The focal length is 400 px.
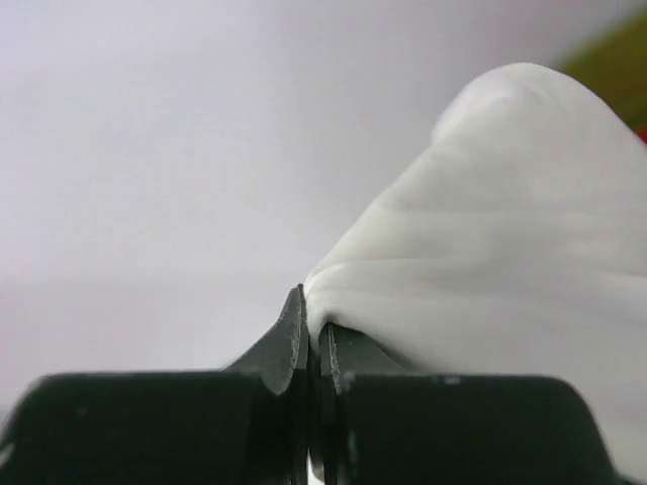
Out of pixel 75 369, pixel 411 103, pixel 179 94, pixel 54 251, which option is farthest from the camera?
pixel 75 369

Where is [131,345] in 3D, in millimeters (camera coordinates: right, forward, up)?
(-317, 655, -170)

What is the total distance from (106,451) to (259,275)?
0.56 metres

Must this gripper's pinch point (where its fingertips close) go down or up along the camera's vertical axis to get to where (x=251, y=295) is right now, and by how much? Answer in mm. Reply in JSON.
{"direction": "down", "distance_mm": 60}

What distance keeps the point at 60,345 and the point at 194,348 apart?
206mm

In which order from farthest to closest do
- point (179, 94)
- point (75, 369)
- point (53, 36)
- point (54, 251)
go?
point (75, 369), point (54, 251), point (179, 94), point (53, 36)

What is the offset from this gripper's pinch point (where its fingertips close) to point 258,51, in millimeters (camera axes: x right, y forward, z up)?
(-53, 192, 188)

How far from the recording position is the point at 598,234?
0.900 ft

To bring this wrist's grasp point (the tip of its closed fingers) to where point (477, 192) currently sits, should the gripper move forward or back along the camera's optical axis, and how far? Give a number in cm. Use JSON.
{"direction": "forward", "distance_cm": 11.5}

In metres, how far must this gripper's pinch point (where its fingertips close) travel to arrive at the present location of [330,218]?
0.37

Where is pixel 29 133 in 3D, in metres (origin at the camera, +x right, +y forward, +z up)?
(-0.266, 0.356, 0.100)

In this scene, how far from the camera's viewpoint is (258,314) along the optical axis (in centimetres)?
65.8

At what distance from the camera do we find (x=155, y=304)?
0.58 metres

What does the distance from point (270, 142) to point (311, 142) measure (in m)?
0.04

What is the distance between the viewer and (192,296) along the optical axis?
58.7 centimetres

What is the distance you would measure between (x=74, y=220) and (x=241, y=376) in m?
0.49

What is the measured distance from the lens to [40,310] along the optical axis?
0.54m

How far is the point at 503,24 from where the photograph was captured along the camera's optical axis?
0.36 meters

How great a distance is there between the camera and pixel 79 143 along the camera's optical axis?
37.3 centimetres

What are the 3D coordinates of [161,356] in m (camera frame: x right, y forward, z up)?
(-0.285, 0.700, -0.200)

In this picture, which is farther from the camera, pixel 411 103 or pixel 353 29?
pixel 411 103

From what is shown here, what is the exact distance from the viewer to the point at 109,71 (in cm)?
33.0

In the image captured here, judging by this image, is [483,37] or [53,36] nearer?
[53,36]

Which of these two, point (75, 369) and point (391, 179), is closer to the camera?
point (391, 179)

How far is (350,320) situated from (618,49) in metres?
0.44

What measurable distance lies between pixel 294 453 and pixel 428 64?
39.6cm

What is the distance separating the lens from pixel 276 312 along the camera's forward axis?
66.3 cm
